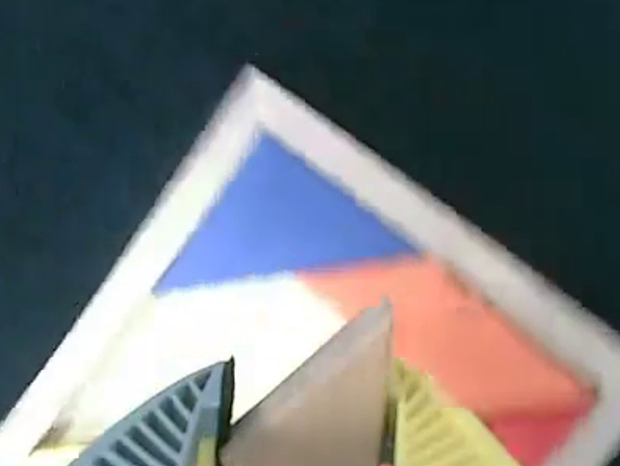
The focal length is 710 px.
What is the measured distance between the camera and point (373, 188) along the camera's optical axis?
0.570 ft

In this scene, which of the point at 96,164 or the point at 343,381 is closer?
the point at 343,381

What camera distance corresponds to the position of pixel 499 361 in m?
0.170

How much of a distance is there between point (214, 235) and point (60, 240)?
41 millimetres

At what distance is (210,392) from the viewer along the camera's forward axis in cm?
11.5

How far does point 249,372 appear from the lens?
6.98 inches

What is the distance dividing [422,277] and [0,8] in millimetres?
125

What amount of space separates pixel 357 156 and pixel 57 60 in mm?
80

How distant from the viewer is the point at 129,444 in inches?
3.98

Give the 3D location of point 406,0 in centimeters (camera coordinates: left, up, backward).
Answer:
(-2.3, 5.5, -17.5)

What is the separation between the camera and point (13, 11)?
0.183 meters

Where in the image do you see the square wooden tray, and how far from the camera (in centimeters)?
[136,247], 17.6 centimeters

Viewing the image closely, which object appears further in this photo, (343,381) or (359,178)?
(359,178)

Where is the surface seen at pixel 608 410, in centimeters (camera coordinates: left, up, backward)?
(-7.0, -4.2, -16.9)

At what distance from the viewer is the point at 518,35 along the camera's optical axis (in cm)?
17.3

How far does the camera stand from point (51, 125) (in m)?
0.182

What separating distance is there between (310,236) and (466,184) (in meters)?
0.039
